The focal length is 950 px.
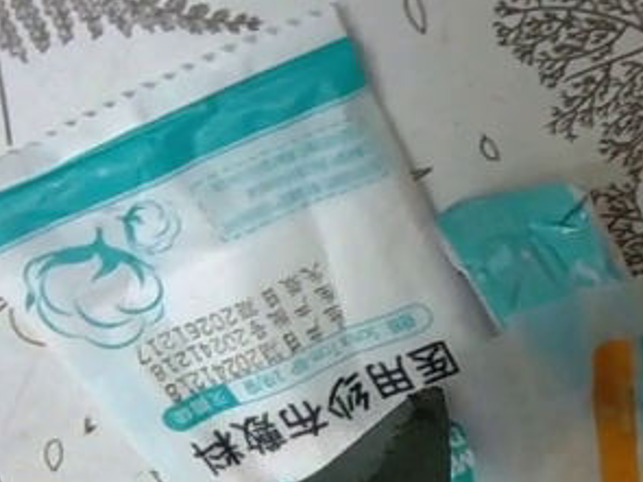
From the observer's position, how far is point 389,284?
0.463ft

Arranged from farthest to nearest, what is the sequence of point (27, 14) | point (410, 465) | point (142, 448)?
point (142, 448) → point (27, 14) → point (410, 465)

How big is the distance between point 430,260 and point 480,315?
0.012 m

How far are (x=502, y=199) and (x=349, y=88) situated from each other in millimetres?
26

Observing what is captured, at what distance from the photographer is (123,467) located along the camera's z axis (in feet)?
0.535

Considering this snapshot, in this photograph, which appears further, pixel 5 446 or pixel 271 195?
pixel 5 446

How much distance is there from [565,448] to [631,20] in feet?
0.228

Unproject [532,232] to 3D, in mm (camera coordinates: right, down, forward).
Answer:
(31, -1, 135)

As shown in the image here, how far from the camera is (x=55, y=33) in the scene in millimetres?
133

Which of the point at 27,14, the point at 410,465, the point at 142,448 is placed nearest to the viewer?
the point at 410,465

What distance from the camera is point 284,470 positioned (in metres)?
0.157

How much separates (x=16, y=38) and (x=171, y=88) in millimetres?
19

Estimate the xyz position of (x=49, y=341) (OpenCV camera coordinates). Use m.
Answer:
(-0.038, 0.015, 0.152)

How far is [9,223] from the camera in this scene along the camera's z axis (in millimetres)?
144

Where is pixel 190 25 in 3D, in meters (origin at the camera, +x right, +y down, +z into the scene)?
(-0.016, -0.027, 0.130)

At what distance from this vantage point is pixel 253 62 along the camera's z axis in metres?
0.131

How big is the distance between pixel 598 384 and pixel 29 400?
88 millimetres

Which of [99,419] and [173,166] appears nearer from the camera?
[173,166]

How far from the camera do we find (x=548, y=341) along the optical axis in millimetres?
141

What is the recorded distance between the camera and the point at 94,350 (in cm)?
15.1

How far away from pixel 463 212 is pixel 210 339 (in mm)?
42

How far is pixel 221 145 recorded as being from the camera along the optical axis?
5.34 inches

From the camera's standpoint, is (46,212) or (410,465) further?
(46,212)
